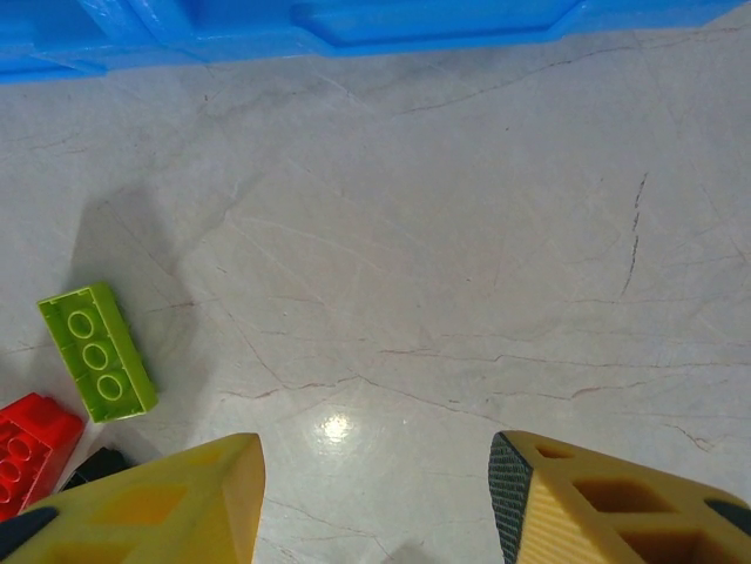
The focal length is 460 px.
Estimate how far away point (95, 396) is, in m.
0.22
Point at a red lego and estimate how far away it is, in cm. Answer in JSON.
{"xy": [40, 434], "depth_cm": 21.6}
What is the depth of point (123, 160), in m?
0.20
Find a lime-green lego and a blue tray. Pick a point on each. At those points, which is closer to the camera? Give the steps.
Lime-green lego: pixel (87, 326), depth ≈ 21.3 cm
Blue tray: pixel (51, 38), depth ≈ 13.1 cm
Depths: 13.1 < 21.3
Closer: blue tray
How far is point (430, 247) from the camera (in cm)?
18.5
